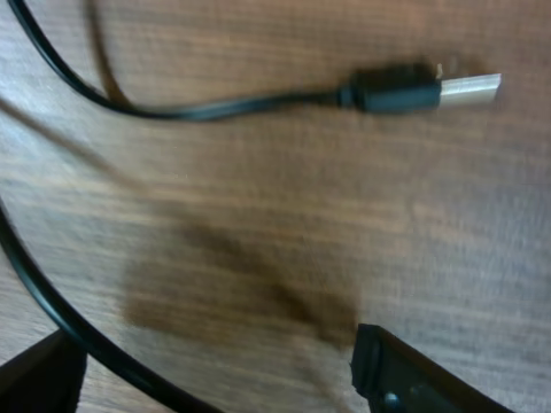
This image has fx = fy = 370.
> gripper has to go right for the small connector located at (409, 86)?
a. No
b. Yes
b
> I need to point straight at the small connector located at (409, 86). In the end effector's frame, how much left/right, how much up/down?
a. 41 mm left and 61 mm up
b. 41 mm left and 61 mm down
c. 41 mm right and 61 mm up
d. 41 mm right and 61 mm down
c
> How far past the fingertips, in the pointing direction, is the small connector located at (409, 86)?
14 mm
